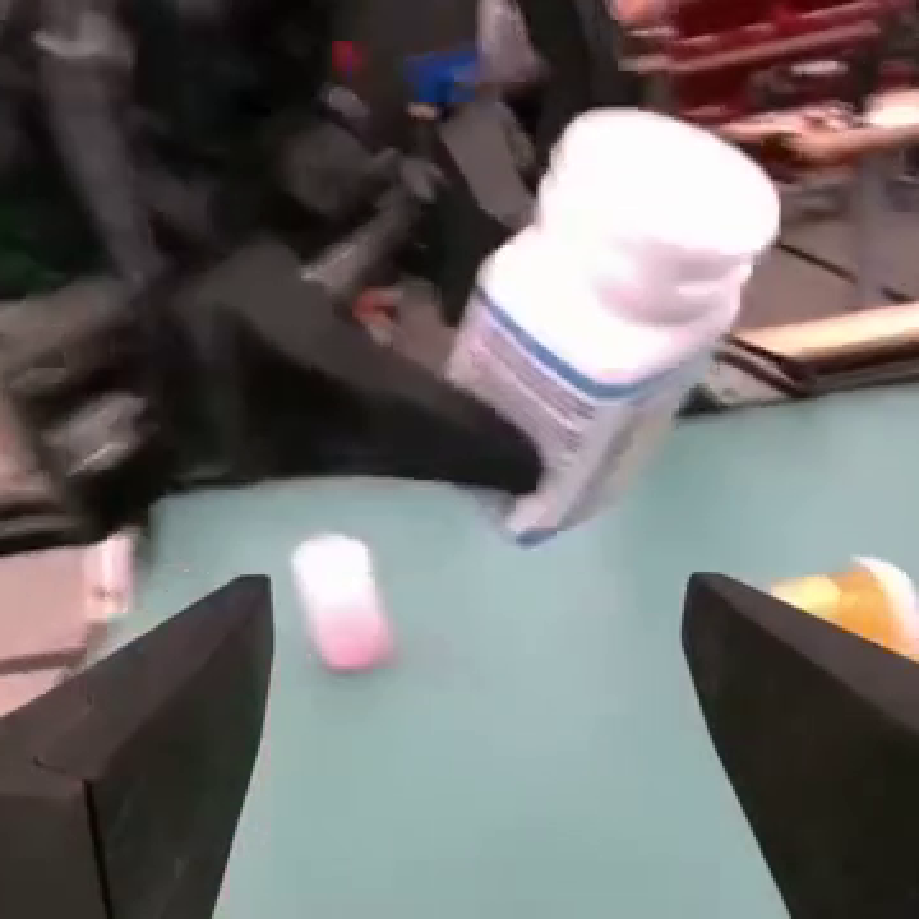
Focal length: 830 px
Find the left/right offset of the small white-capped bottle at (601, 317) relative to the tips of the gripper. Tell me briefly.
It's 1 inch to the right.
If the hand keeps moving straight where it points, how far until the fingertips are level with the small white-capped bottle at (601, 317)? Tell me briefly.
That'd be 2 inches.
To point my fingers straight at the small white-capped bottle at (601, 317), up or down in my image? Tell me briefly.
The answer is up.
